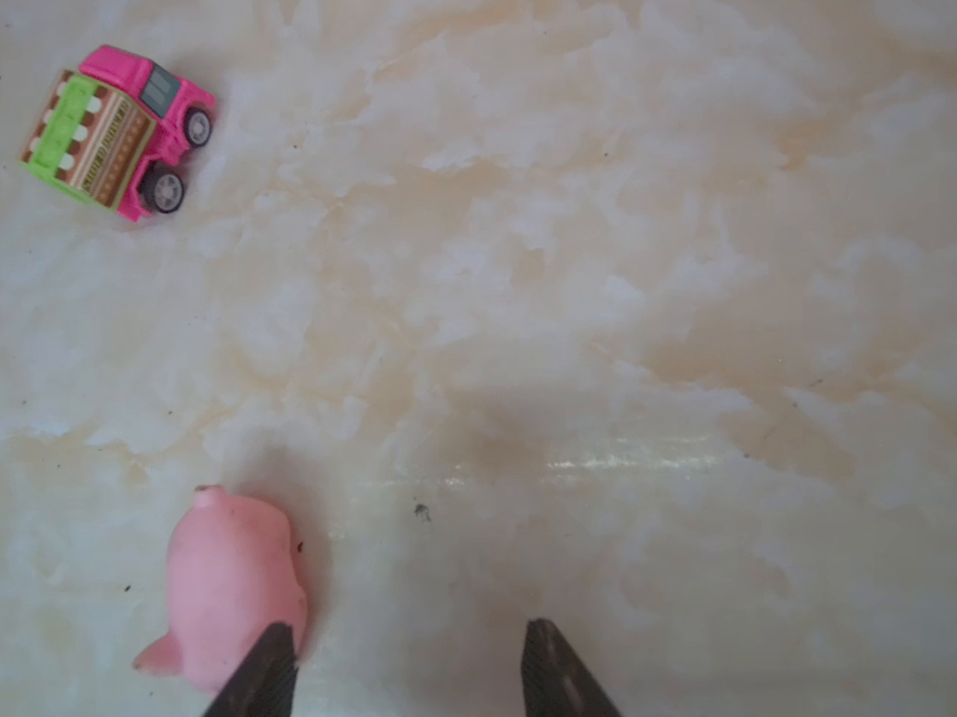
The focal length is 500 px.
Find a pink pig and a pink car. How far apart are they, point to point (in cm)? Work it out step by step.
Pink pig: at (234, 590), depth ≈ 11.6 cm
Pink car: at (121, 121), depth ≈ 13.8 cm
Offset in the image plane ≈ 11.9 cm
Depth offset = 13.8 - 11.6 = 2.2 cm
Distance = √(offset in the image plane² + depth offset²) = √(11.9² + 2.2²) = 12.1 cm
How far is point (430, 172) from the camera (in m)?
0.149
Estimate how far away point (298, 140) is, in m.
0.159
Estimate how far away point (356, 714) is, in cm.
12.7
